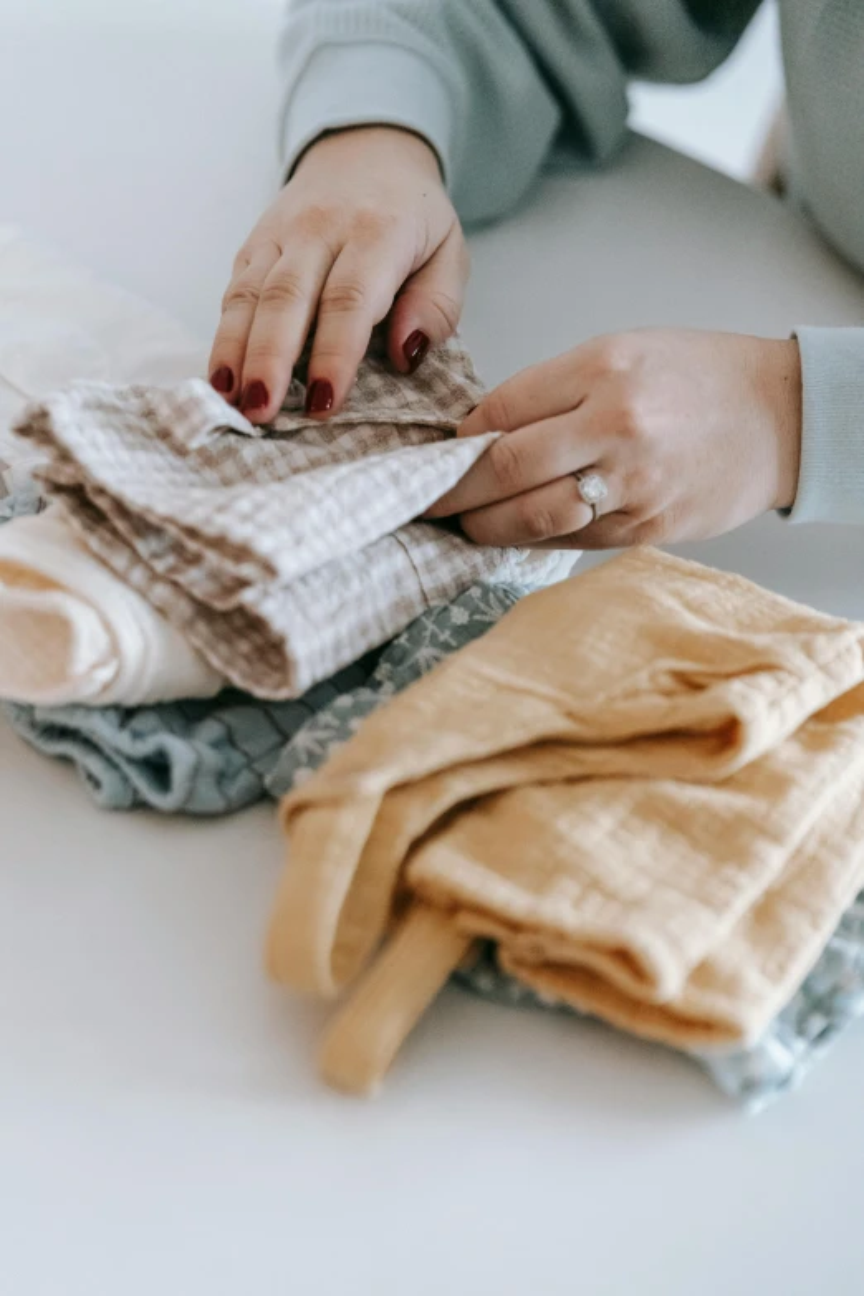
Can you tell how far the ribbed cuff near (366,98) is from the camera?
85.1 centimetres
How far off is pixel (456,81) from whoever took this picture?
90.1 centimetres
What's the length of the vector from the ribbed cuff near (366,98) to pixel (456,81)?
7.1 centimetres
